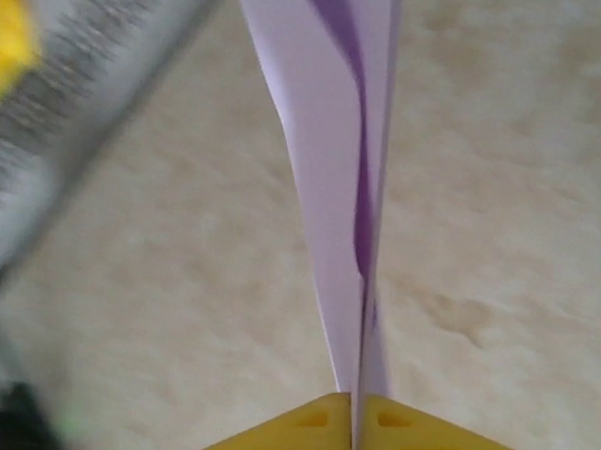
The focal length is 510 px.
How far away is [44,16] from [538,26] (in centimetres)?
55.8

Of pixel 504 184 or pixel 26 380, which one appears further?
pixel 26 380

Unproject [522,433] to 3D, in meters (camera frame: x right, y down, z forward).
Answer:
(0.125, 0.117, 0.274)

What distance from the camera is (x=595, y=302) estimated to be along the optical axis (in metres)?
0.281

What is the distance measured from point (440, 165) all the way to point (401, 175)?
1.26 inches

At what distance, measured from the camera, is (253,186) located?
19.21 inches

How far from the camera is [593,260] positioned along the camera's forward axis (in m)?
0.291

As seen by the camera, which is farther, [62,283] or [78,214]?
[78,214]

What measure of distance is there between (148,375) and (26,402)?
0.160 meters

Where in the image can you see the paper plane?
[321, 106]

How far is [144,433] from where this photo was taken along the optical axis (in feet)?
1.406

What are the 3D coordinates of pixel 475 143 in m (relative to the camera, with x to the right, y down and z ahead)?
(0.132, -0.062, 0.374)

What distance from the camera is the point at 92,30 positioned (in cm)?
67.2

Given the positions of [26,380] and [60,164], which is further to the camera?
[60,164]

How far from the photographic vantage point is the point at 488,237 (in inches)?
13.20

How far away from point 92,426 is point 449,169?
1.245 feet

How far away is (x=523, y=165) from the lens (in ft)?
1.128

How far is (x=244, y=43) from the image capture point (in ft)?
1.997
